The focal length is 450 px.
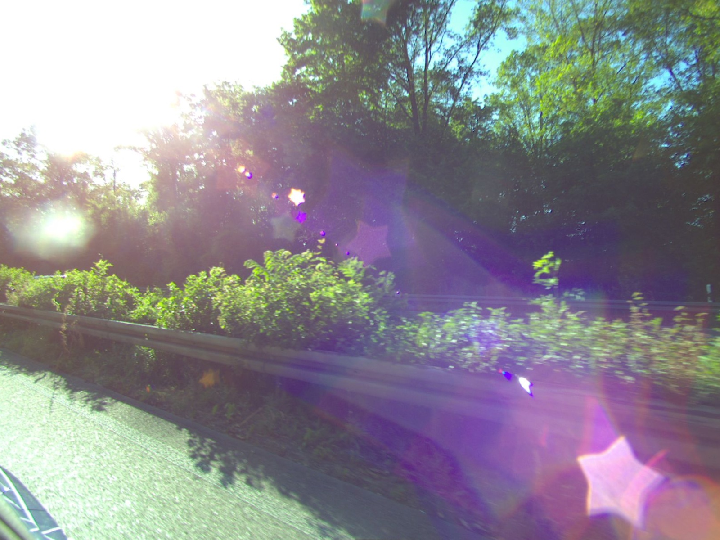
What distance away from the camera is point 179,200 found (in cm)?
5438

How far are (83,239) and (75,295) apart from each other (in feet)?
139

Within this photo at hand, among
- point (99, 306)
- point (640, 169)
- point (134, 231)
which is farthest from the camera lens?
point (134, 231)

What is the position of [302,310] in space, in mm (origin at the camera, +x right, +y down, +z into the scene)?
(-621, 424, 4890)

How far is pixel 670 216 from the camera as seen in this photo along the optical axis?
1841cm

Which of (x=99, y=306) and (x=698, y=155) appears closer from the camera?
(x=99, y=306)

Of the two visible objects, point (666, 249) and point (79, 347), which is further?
point (666, 249)

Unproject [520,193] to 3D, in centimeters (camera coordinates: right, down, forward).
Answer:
(1216, -563, 3371)

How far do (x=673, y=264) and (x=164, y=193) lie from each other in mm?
52336

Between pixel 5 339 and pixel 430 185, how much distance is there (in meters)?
17.0

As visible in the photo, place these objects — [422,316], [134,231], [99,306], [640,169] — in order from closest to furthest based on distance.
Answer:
[422,316] → [99,306] → [640,169] → [134,231]

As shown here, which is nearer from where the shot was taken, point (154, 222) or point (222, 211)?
point (222, 211)

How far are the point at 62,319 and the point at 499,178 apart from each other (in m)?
18.2

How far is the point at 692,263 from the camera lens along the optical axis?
17.0 m

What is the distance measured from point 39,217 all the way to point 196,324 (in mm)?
81985

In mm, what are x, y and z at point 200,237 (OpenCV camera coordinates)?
(-15105, -3000, 42976)

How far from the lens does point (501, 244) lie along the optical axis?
21698mm

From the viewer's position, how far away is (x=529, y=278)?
20.4 meters

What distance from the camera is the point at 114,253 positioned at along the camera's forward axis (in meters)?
46.3

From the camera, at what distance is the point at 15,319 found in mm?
10673

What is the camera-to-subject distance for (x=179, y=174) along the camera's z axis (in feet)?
185

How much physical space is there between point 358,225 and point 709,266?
643 inches

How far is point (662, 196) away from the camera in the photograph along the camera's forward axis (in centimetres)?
1971
